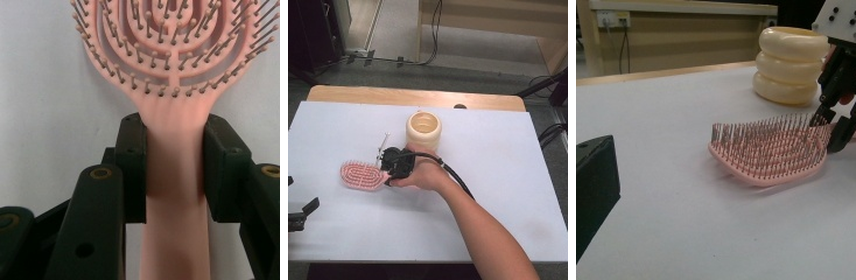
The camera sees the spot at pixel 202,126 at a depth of 8.4 centimeters.
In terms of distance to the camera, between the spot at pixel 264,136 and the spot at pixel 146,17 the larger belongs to the spot at pixel 264,136.
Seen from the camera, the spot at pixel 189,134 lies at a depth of 8.2 centimeters.
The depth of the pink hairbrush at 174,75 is 8.2 centimeters.
